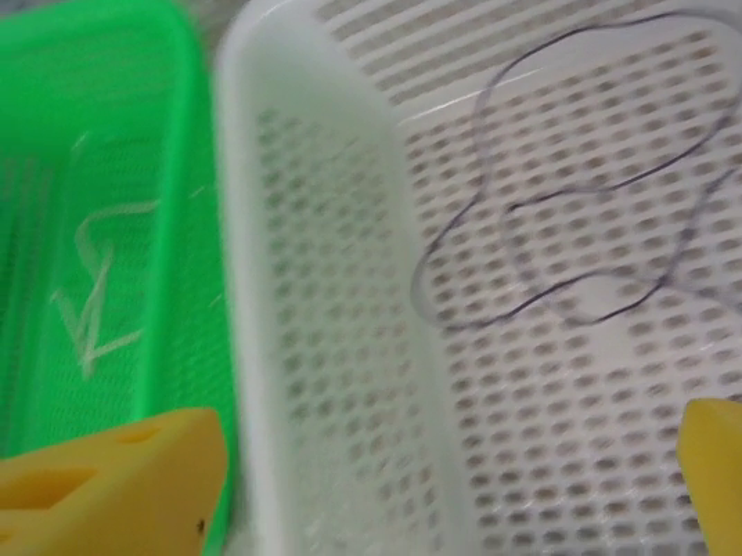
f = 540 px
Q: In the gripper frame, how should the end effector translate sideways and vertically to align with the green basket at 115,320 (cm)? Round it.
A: left by 24 centimetres, then down by 16 centimetres
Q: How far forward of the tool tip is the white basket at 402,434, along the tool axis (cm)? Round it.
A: 13 centimetres
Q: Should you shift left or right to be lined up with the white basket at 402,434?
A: left
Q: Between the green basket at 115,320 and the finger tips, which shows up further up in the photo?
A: the green basket at 115,320
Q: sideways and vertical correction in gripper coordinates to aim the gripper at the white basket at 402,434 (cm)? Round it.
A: left by 2 centimetres, then down by 13 centimetres
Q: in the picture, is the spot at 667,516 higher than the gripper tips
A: no
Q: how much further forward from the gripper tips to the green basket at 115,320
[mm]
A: 255 millimetres
